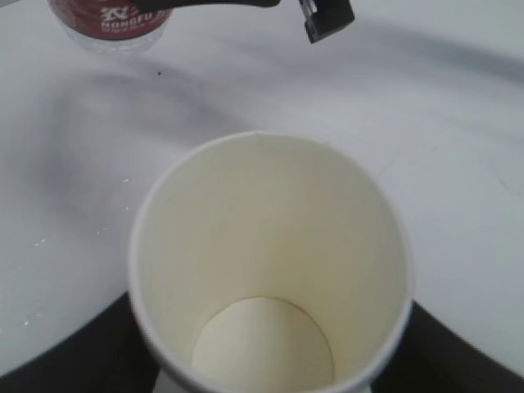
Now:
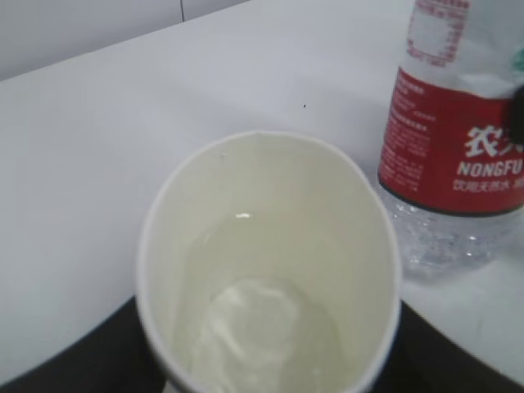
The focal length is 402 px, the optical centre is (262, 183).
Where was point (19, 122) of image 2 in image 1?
out of view
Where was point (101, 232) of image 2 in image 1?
out of view
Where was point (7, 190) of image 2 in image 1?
out of view
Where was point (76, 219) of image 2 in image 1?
out of view
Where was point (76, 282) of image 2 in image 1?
out of view
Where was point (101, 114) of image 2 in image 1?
out of view
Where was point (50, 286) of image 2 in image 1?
out of view
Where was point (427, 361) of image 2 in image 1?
on the gripper
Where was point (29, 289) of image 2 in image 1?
out of view
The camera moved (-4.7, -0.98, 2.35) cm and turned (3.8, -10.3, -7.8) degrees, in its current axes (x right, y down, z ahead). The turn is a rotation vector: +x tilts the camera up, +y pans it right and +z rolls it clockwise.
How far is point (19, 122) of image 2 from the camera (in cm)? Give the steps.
In image 1: out of view, so can't triangulate
Estimated depth ≈ 25.3 cm
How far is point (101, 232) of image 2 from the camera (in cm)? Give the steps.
In image 1: out of view, so can't triangulate
Estimated depth ≈ 18.6 cm
